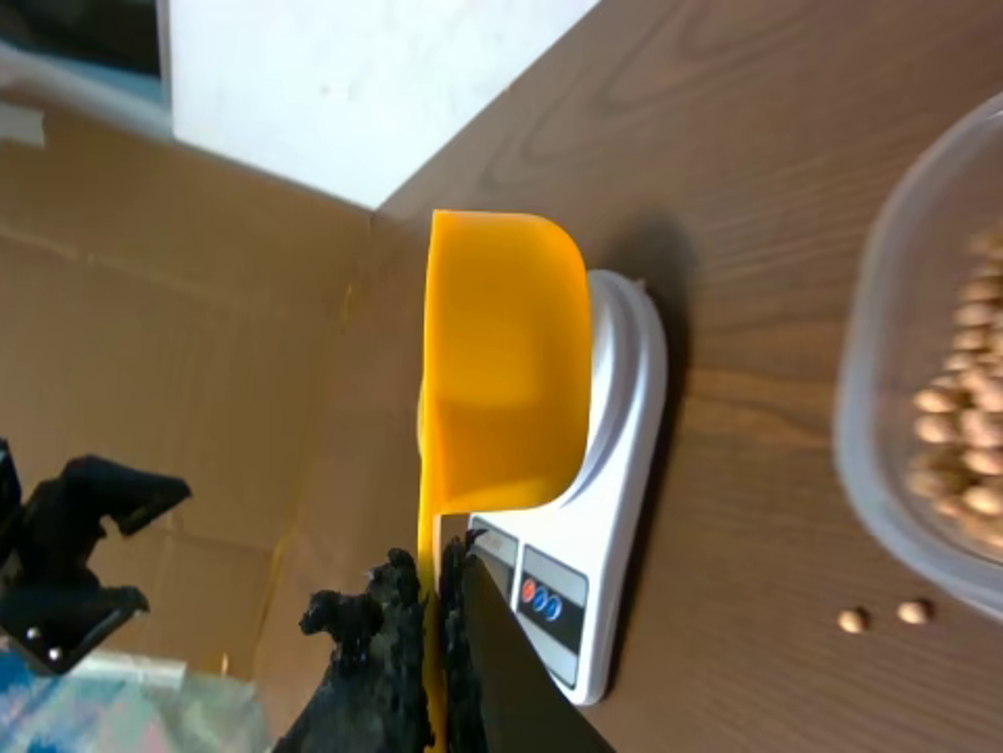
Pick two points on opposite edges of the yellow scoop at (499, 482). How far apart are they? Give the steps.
Real size ≈ 2.3 cm
Edge pixels: (423, 479), (567, 486)
Apparent size = √((567 − 423)² + (486 − 479)²) = 144 px
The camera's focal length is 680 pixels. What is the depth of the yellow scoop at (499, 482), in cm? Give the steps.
Depth = focal length × real size / apparent size = 680 × 2.3 / 144 = 10.9 cm
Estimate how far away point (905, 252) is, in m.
0.166
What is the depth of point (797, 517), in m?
0.252
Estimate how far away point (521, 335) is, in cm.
10.4
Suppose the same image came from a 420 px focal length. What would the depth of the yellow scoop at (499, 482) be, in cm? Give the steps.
Depth = focal length × real size / apparent size = 420 × 2.3 / 144 = 6.7 cm
